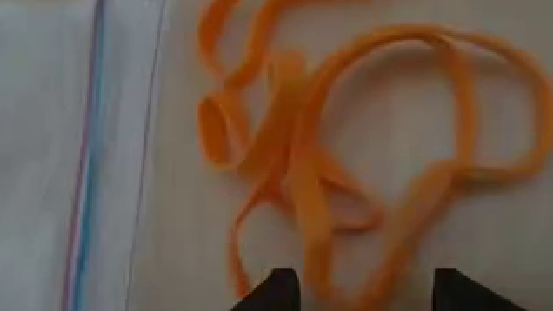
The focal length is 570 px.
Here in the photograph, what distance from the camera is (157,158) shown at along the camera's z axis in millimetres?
139

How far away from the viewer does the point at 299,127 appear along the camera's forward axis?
0.124 meters

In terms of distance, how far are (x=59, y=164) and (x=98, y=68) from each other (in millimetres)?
27

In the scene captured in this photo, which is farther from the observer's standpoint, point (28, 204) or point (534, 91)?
point (28, 204)

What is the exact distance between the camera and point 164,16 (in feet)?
0.488

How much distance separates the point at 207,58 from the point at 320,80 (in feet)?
0.099

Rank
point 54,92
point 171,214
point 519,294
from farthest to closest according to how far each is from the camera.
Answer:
point 54,92
point 171,214
point 519,294

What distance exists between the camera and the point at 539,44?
11.5 cm

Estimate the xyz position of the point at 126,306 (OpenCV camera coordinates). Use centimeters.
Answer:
(-3.5, 3.6, 13.2)

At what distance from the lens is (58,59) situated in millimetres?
157

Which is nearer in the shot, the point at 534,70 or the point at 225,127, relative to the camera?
the point at 534,70

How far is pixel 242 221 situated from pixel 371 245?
0.030 meters

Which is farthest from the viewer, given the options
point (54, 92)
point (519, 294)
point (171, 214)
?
point (54, 92)

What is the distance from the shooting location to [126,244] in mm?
136

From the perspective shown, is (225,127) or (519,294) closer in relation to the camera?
(519,294)

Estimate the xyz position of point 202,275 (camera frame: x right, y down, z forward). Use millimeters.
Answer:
(-17, 27, 127)

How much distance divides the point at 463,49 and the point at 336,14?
3.0cm

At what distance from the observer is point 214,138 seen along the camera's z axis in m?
0.134

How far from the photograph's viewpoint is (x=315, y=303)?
0.116 meters

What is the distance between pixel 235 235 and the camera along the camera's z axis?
126mm

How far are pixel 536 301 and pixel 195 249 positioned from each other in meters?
0.073

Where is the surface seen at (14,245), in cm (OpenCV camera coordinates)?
(-6.7, 2.3, 14.8)

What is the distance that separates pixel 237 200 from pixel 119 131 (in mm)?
38
